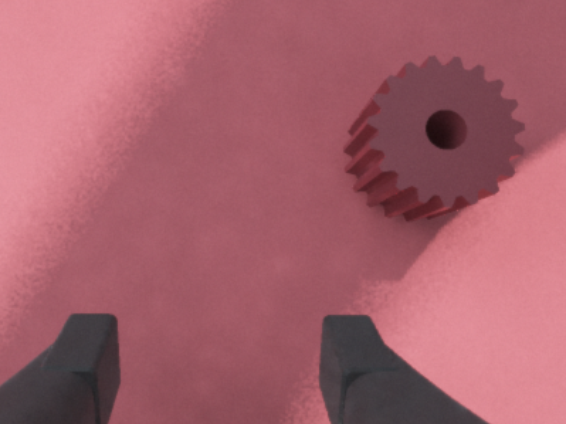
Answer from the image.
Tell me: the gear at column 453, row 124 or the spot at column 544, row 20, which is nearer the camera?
gear at column 453, row 124
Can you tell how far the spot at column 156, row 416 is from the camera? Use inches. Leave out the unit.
4.0
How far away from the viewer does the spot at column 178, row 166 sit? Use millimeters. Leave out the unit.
109
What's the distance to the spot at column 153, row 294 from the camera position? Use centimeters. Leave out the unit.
10.5
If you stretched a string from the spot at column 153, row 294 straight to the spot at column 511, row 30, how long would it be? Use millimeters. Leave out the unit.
96
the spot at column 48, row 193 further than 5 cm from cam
yes
